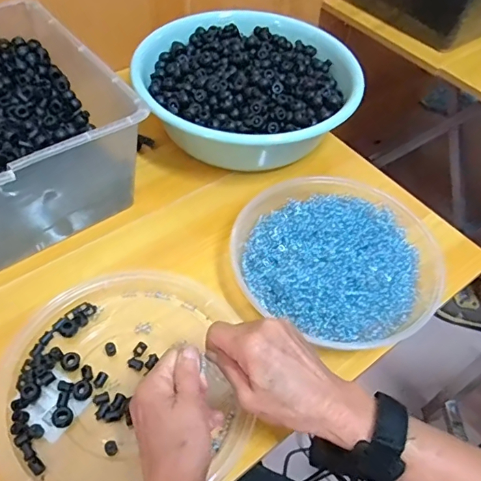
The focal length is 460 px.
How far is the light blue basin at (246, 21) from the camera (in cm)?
64.6
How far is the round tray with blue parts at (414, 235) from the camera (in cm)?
52.5
